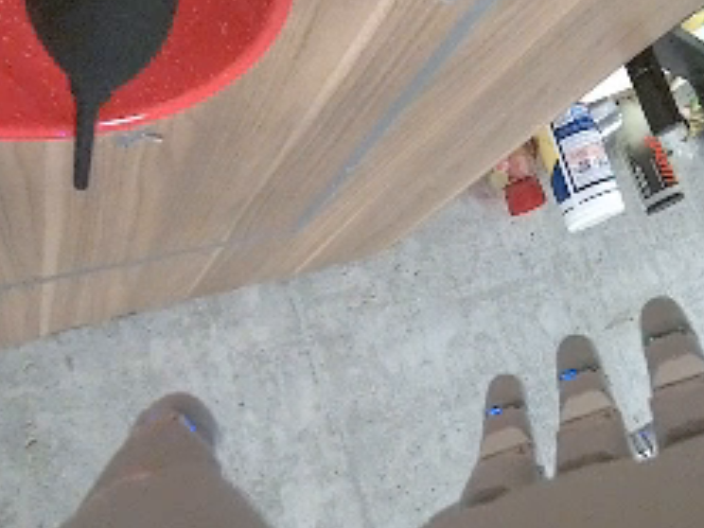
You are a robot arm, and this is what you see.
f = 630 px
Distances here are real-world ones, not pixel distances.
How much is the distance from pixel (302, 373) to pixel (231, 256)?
roughly 0.253 m

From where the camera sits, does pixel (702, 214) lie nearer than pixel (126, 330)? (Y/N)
N

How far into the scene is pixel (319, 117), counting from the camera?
0.514 m.

